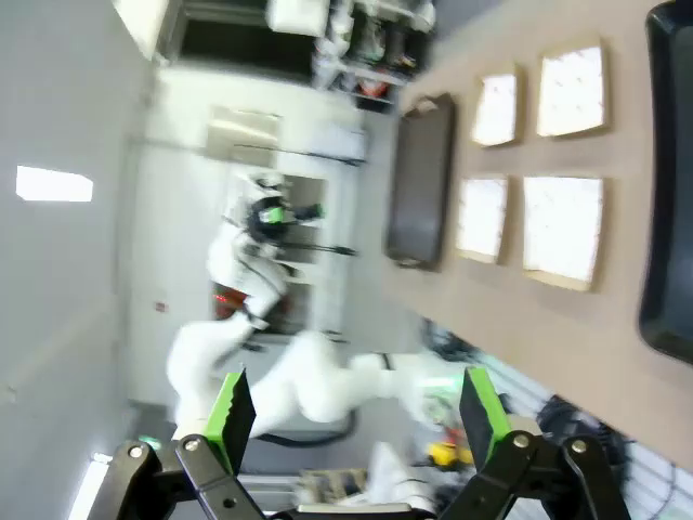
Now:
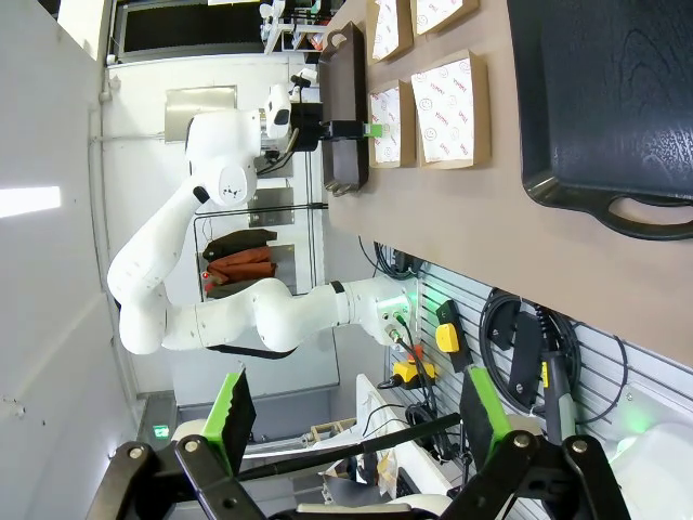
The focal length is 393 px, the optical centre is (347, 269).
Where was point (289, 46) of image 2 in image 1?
[341, 86]
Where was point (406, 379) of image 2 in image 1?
[443, 462]
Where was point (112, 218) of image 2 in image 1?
[136, 224]
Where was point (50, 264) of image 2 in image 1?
[67, 260]
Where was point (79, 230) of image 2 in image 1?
[102, 230]
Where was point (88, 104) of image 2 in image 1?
[131, 101]
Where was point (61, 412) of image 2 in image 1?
[52, 409]
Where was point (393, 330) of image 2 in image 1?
[435, 411]
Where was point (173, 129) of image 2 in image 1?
[214, 146]
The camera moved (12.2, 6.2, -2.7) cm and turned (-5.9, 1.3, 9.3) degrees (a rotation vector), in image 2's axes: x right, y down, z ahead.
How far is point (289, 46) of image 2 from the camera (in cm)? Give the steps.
Same point in image 1: (341, 86)
Lens distortion: too large to triangulate
Estimated depth ≈ 323.5 cm
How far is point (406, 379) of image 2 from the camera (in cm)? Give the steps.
Same point in image 1: (443, 462)
Lens distortion: too large to triangulate
Estimated depth ≈ 90.0 cm
